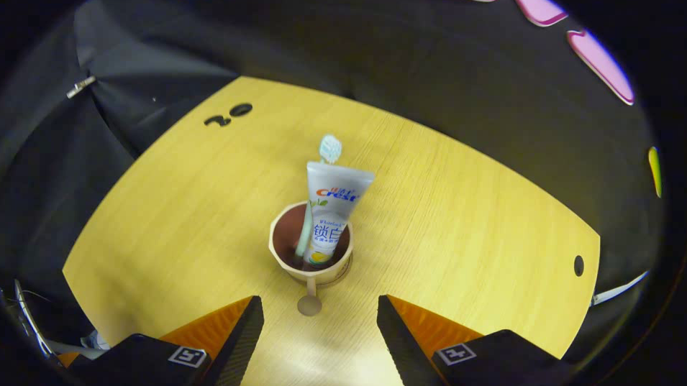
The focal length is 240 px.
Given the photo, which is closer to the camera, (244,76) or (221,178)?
(221,178)

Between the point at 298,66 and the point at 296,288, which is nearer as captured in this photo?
the point at 296,288

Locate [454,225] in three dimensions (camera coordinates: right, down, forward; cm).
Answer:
(17.3, 5.5, 32.6)

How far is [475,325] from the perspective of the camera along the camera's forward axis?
23.8 centimetres

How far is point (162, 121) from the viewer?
1.880 ft

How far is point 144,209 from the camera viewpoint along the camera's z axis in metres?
0.309

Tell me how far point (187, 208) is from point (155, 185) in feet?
0.380

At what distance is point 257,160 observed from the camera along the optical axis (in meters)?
0.379

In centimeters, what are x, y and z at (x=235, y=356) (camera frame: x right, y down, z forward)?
(-4.5, 8.3, 7.0)

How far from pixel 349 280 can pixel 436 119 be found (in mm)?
351

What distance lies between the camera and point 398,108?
42.2 centimetres

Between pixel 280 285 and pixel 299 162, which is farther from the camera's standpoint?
pixel 299 162

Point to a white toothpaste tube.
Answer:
[333,211]

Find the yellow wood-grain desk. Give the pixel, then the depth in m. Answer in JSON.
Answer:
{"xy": [157, 222], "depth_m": 0.299}

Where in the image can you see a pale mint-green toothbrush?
(329, 148)

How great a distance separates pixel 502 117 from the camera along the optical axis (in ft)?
0.950

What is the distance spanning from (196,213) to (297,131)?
0.819ft

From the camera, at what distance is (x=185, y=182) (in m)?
0.346

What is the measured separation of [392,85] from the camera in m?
0.361

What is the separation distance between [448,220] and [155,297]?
0.477 meters

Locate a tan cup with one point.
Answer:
[311,273]
